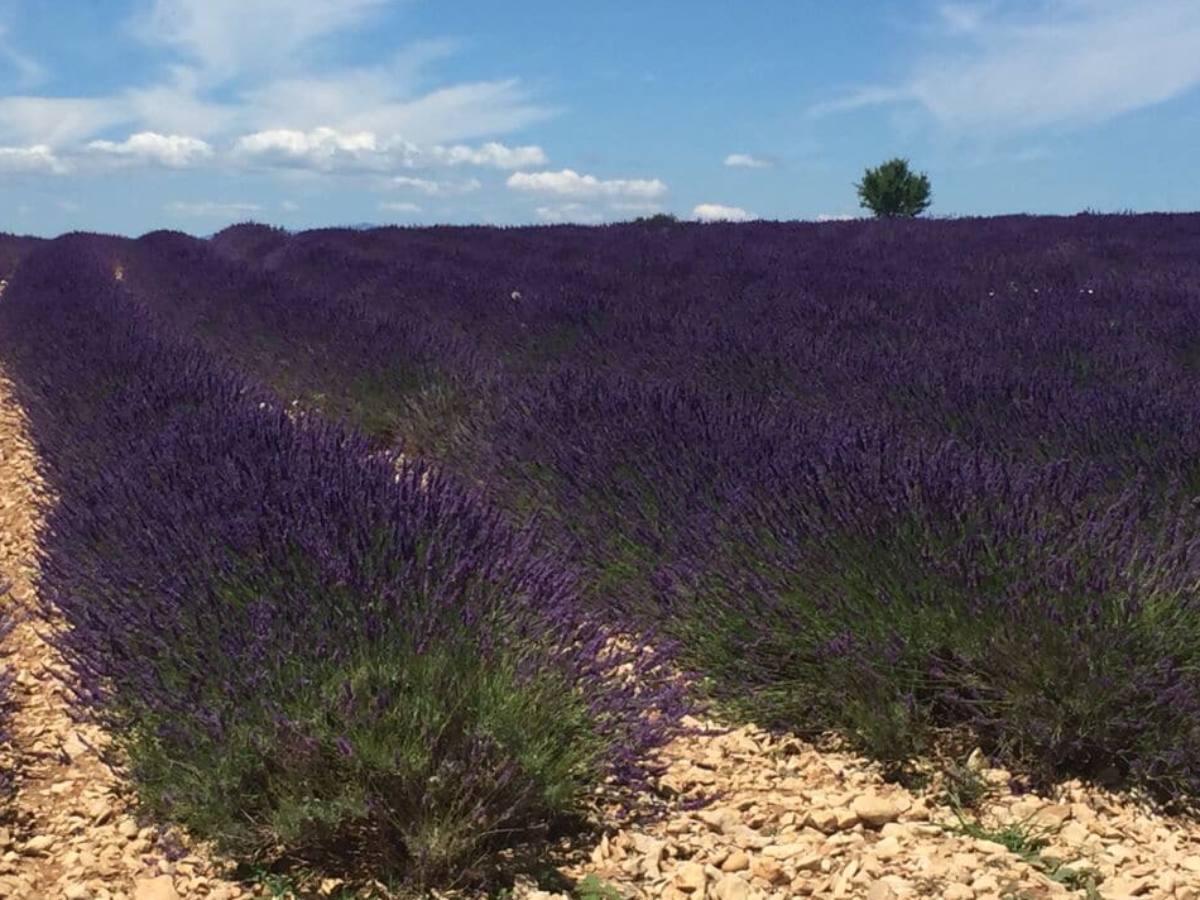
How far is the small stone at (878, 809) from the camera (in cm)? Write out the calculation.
Opposite edges: (850, 810), (902, 810)
Physical size ≈ 10.4 cm
Size in the image = 902 − 850 = 52 px
Focal length ≈ 1190 px
Depth = focal length × physical size / size in the image = 1190 × 10.4 / 52 = 238.0 cm
